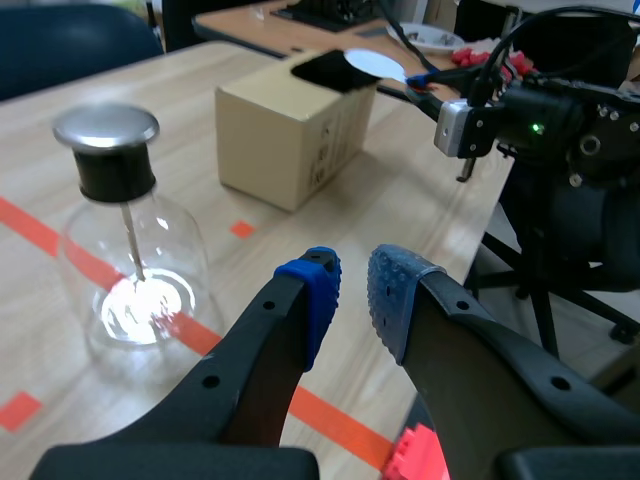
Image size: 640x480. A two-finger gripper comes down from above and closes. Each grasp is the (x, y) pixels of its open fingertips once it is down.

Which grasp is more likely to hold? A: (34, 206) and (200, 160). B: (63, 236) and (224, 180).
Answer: A

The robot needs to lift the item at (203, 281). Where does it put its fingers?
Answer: [[74, 205], [160, 142]]

